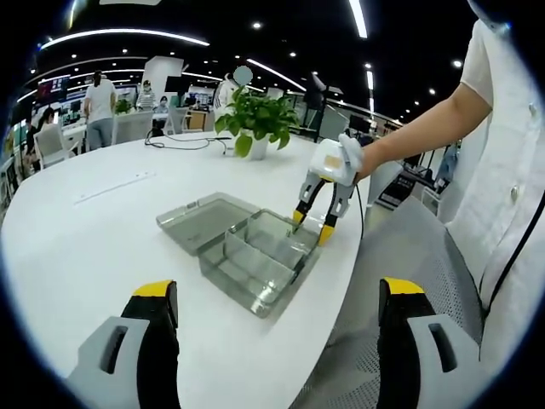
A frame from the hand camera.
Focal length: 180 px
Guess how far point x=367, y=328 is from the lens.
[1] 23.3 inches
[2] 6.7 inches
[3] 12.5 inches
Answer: 2
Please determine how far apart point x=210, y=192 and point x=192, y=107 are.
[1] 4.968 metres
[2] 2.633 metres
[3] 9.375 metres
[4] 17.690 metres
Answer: 1
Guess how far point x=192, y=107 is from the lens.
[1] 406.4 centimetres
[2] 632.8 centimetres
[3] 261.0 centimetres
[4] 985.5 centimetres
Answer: 1
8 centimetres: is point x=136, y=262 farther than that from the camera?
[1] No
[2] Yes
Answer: 2
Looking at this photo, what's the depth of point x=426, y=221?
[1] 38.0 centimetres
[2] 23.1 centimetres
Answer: 2
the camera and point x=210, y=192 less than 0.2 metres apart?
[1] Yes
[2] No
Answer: 2
